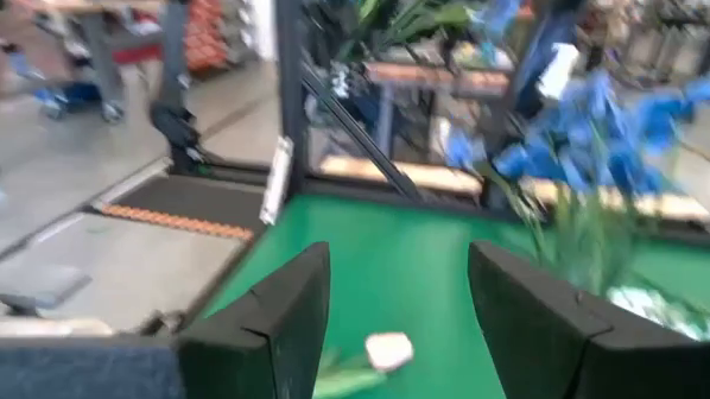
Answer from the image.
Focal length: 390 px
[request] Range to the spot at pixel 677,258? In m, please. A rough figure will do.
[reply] 0.6 m
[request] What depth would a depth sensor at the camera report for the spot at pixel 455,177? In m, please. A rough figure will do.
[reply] 0.8 m
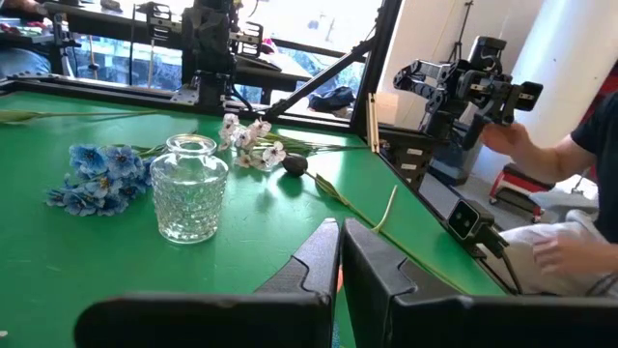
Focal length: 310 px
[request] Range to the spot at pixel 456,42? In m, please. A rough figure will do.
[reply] 3.3 m
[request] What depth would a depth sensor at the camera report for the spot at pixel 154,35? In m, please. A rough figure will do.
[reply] 0.5 m
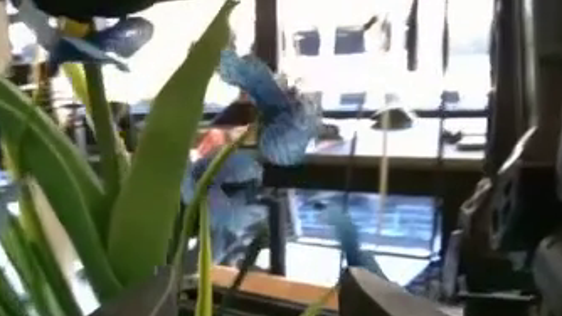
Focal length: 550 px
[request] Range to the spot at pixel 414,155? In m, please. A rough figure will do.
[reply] 0.8 m
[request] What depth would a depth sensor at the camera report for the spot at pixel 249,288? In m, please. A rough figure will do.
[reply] 0.7 m
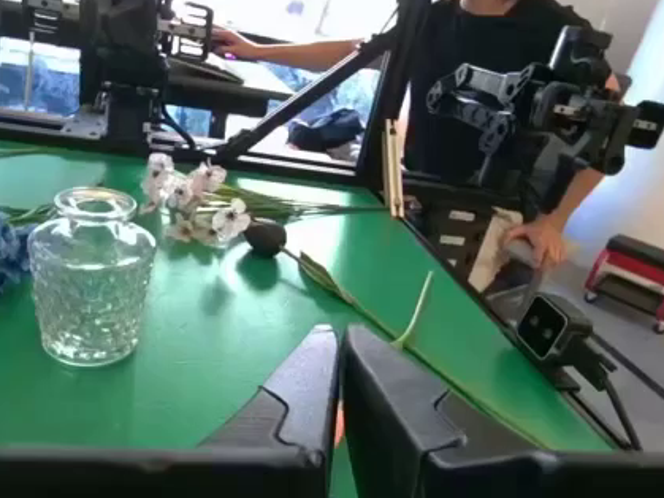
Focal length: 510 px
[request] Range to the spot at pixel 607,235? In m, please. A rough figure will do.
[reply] 3.3 m
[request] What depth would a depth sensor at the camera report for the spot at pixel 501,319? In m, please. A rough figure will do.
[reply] 0.5 m
